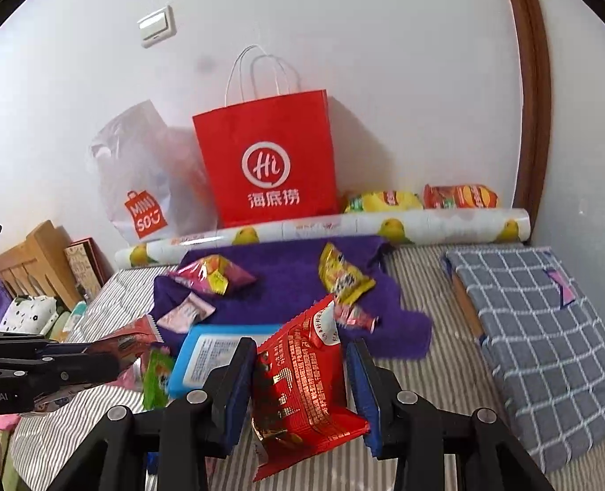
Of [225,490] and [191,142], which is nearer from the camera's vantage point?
[225,490]

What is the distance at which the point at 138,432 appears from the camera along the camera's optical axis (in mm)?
56

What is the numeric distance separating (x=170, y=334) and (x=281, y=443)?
27.9 cm

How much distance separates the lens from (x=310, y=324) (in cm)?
10.6

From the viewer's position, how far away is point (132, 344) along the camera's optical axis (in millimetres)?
137

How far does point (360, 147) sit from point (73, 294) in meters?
1.040

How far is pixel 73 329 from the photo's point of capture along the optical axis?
0.383 meters

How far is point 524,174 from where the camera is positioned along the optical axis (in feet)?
1.566

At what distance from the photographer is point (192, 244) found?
0.480 m

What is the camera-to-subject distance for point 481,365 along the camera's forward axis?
24.0 cm

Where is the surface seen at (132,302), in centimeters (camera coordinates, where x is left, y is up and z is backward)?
(32.0, -9.8, -43.6)

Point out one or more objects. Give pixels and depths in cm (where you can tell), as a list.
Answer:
- red snack bag (304, 382): 8.7 cm
- folded checked cloth (541, 320)

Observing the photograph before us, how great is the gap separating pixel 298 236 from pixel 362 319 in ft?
0.684

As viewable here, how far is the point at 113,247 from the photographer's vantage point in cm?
73.6

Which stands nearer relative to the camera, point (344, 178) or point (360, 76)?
point (360, 76)

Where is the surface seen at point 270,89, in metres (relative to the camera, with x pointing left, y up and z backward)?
(0.063, 0.315, -0.483)

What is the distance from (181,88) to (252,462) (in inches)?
25.58

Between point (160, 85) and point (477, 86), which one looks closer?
point (477, 86)
